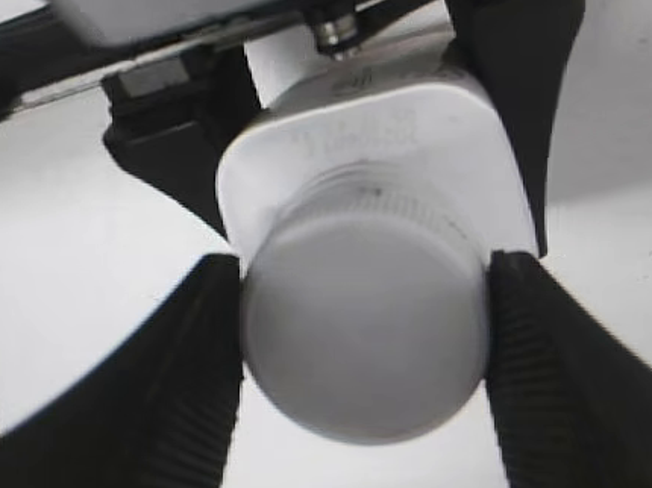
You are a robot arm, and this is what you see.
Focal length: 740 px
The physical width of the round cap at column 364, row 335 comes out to 3.7 centimeters.
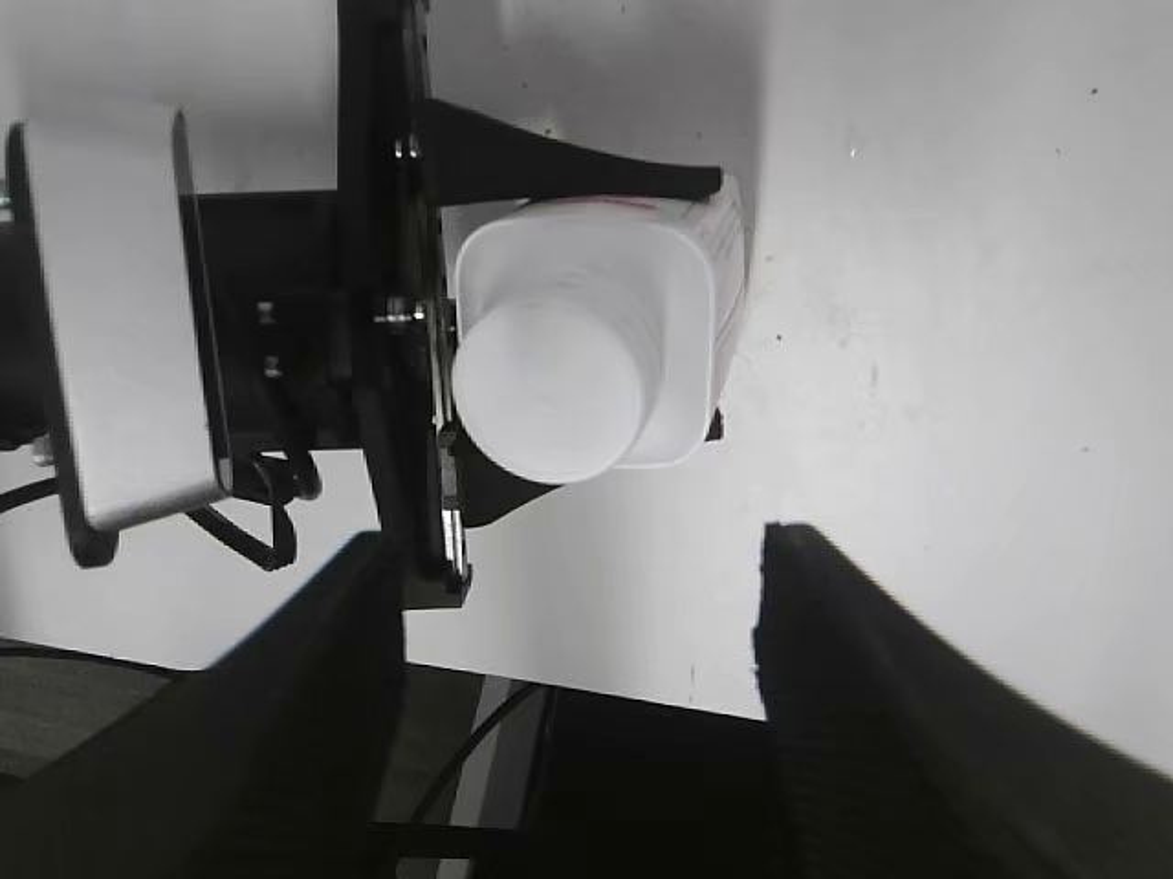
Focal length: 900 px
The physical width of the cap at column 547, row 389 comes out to 3.7 centimeters.
